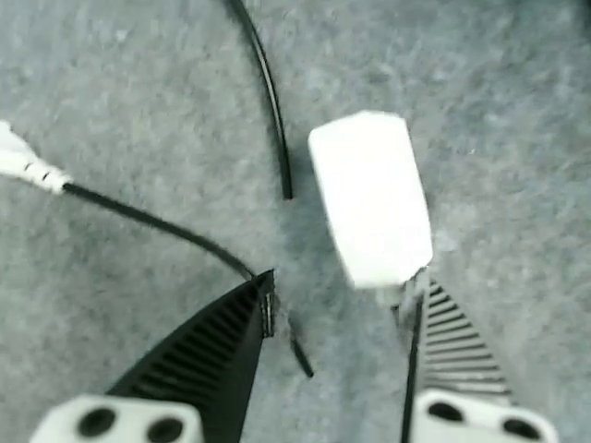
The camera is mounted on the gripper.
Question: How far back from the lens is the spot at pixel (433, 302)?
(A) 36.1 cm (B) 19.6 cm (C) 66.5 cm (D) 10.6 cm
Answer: (D)

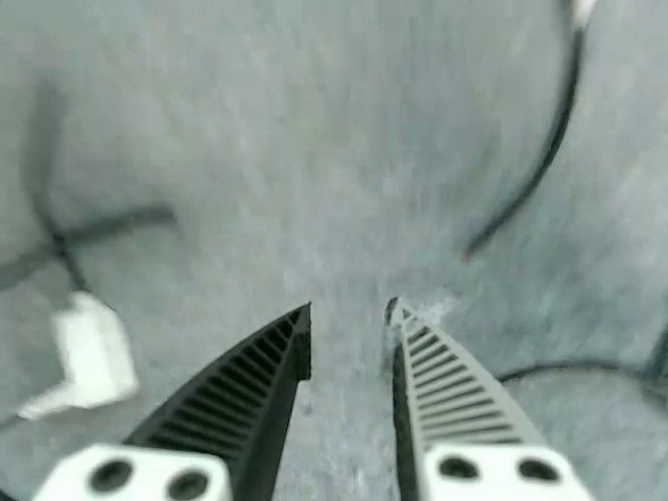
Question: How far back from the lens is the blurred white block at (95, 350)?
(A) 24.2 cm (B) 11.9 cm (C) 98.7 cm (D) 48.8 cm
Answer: (A)

